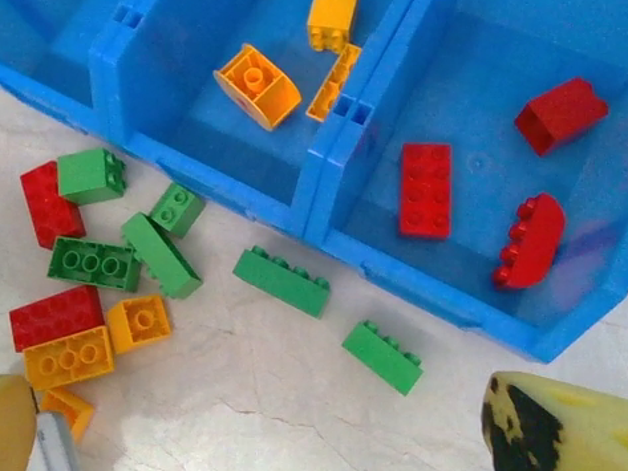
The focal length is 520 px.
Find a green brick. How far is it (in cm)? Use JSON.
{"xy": [271, 275], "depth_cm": 34.6}
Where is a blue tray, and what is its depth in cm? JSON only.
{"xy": [100, 0], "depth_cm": 46.9}
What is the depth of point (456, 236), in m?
0.359
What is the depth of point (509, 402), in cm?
8.4
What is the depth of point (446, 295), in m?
0.300
